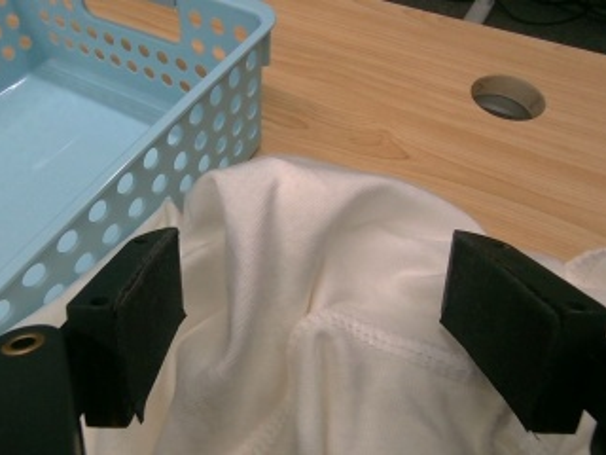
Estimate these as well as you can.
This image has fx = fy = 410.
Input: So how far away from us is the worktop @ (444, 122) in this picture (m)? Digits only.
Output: 0.284
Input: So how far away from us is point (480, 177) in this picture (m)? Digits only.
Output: 0.257
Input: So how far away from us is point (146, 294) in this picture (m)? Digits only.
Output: 0.076
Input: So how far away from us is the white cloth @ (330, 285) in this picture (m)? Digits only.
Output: 0.090
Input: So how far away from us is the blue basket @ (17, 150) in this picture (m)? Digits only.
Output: 0.251
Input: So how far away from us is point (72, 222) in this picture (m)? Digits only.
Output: 0.132
